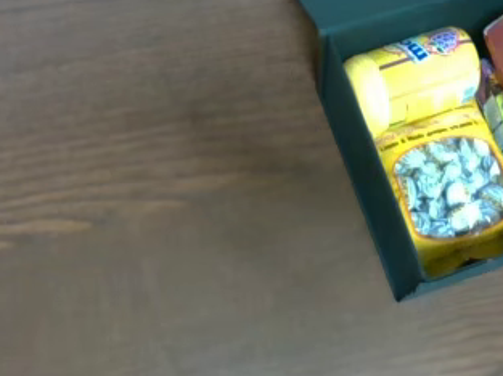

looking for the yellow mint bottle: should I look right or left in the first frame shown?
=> right
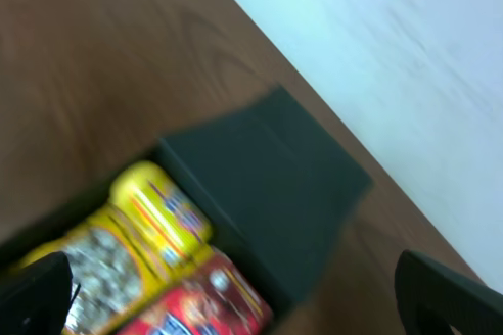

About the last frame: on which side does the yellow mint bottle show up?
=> left
